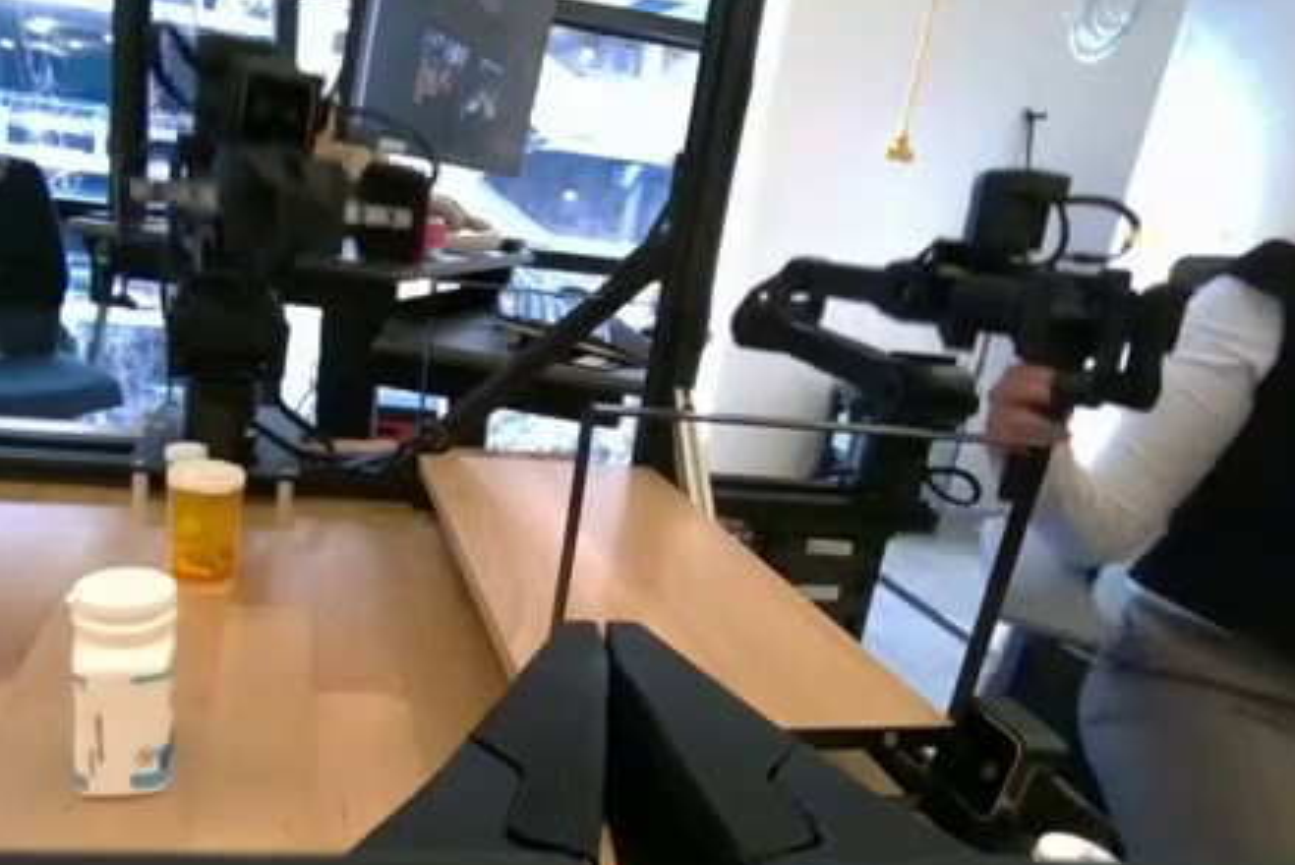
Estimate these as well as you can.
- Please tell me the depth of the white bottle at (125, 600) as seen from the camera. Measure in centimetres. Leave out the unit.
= 36.9
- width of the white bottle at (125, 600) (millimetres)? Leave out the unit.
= 36
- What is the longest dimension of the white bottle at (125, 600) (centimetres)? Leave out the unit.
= 9.1
